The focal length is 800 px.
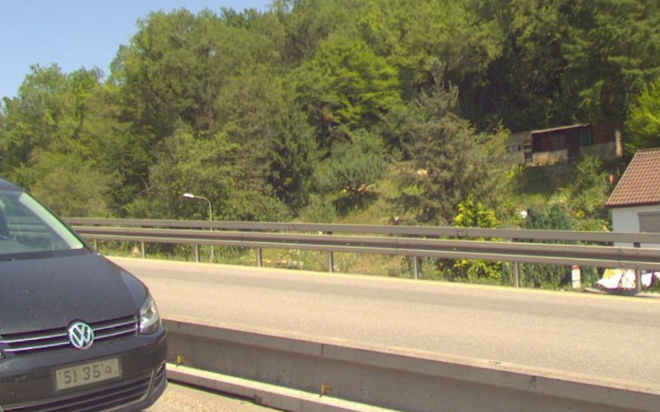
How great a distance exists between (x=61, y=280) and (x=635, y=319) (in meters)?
6.80

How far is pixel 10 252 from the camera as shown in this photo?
569cm

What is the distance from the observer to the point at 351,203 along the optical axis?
241 feet

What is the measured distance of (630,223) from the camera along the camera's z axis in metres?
41.1

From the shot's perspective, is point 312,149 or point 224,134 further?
point 312,149

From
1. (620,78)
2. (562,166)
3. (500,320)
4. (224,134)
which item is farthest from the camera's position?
(224,134)

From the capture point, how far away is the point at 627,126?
58.2 m

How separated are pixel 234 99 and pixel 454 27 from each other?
2202cm

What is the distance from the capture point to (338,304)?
429 inches

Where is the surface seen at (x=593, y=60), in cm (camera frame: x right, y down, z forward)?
(1963, -1055, 5988)

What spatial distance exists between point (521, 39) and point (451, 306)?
212 feet

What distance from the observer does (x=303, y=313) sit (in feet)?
33.3

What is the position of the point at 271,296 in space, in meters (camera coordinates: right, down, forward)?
(-0.87, 1.30, 11.80)

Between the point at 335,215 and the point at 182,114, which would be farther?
the point at 182,114

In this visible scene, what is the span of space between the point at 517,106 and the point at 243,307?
72530 mm

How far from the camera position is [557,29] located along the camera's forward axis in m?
71.6

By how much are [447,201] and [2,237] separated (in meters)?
33.5

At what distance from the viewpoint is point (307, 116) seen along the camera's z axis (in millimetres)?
74457

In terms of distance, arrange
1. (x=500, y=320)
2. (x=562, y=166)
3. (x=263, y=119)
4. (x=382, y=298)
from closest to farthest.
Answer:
(x=500, y=320) → (x=382, y=298) → (x=562, y=166) → (x=263, y=119)

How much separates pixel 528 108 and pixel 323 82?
813 inches

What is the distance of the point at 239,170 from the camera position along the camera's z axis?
67889mm

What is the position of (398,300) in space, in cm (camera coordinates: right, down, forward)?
(95, 129, 1122)

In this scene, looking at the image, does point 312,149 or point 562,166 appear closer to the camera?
point 562,166
